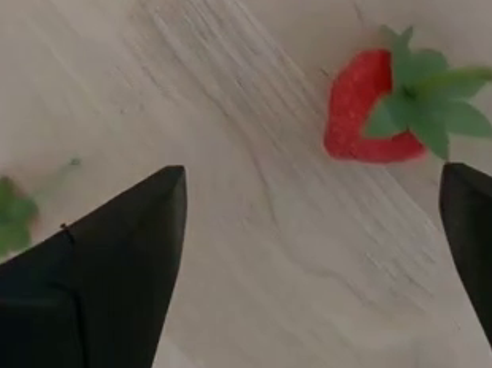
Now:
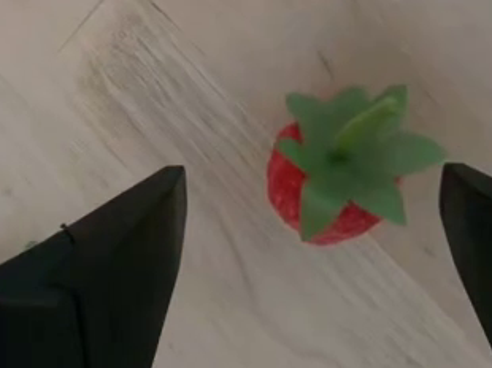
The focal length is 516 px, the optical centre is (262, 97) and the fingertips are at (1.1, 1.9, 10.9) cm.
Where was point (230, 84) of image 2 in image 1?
[270, 23]
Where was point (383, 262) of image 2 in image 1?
[395, 192]
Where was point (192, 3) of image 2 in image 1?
out of view
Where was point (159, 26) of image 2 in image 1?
out of view
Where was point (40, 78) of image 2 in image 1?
[90, 9]
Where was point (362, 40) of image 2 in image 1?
out of view
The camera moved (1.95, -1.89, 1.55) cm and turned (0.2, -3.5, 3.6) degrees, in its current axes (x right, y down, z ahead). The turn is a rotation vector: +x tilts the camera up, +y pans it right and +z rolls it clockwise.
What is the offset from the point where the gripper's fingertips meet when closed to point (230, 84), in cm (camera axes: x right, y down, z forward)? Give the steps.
Same point in image 1: (270, 23)
Lens distortion: small
With the camera's turn undone = (270, 23) rotated by (-0.2, 3.5, -3.6) degrees = (297, 23)
Disparity in x = 297 - 230 = 67 px
Pixels from centre = 297 - 262 = 35 px
Depth = (focal length * move right - pixels from centre * move ahead) / disparity = (516 * 1.95 - 35 * 1.55) / 67 = (1006.2 - 54.25) / 67 = 951.95 / 67 = 14.2 cm
Right of the camera = (x - centre x) * depth / focal length = (230 - 262) * 14.2 / 516 = -0.9 cm
Down from the camera = (y - centre y) * depth / focal length = (84 - 97) * 14.2 / 516 = -0.4 cm
From the fingertips = (right, down, depth) - fingertips = (-0.9, -0.4, 14.2) - (1.1, 1.9, 10.9) = (-2.0, -2.3, 3.3) cm
Between the fingers? no
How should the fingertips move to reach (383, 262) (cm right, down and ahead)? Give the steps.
Same point in image 1: (395, 192)
Lens distortion: small
With the camera's turn undone = (395, 192) rotated by (-0.2, 3.5, -3.6) degrees = (435, 186)
Disparity in y = 186 - 262 = -76 px
Pixels from centre = 186 - 97 = 89 px
Depth = (focal length * move down - pixels from centre * move ahead) / disparity = (516 * (-1.89) - 89 * 1.55) / (-76) = (-975.24 - 137.95) / (-76) = -1113.19 / (-76) = 14.6 cm
Right of the camera = (x - centre x) * depth / focal length = (383 - 262) * 14.6 / 516 = 3.4 cm
Down from the camera = (y - centre y) * depth / focal length = (262 - 97) * 14.6 / 516 = 4.7 cm
From the fingertips = (right, down, depth) - fingertips = (3.4, 4.7, 14.6) - (1.1, 1.9, 10.9) = (2.3, 2.8, 3.7) cm
Between the fingers? no
